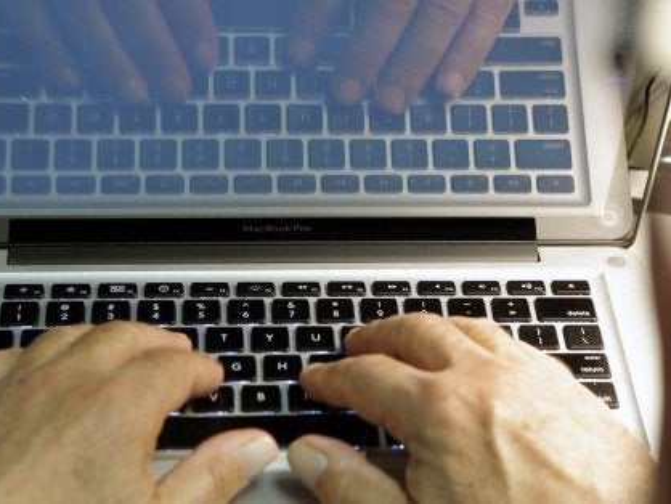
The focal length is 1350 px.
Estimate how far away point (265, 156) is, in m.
0.601
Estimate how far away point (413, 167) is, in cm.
60.6
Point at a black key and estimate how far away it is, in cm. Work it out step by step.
Pixel: (267, 422)
Edges: (164, 422), (376, 429)
Span in the image = sqrt((376 - 164)^2 + (429 - 422)^2) = 212 px
True span: about 8.3 cm
Depth = focal length * true span / span in the image = 1350 * 8.3 / 212 = 52.9 cm
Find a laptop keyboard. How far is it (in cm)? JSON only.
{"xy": [292, 336], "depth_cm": 56.4}
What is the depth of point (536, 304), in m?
0.582
